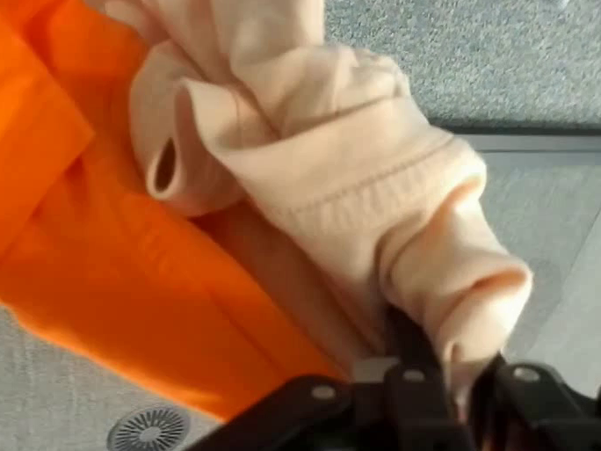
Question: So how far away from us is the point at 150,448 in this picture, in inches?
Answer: 72.0 in

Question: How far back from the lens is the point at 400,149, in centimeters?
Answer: 15.7 cm

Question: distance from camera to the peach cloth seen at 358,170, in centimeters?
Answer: 15.7 cm

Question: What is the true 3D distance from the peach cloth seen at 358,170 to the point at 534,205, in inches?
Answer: 73.9 in

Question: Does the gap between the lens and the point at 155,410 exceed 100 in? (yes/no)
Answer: No

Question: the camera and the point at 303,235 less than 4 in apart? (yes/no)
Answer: No

